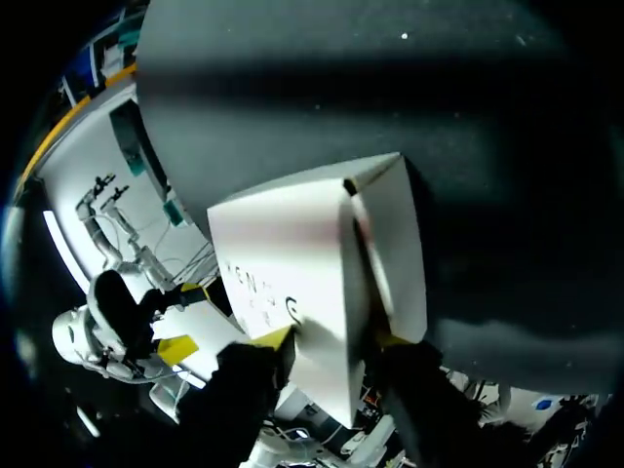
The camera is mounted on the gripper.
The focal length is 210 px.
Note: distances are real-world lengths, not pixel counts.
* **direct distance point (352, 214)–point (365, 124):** 45 mm.
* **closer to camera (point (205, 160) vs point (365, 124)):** Point (365, 124).
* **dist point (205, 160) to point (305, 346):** 244 mm.
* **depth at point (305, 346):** 113 mm.
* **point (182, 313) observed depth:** 2458 mm.
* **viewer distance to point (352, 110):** 75 mm.
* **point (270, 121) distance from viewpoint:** 106 mm.
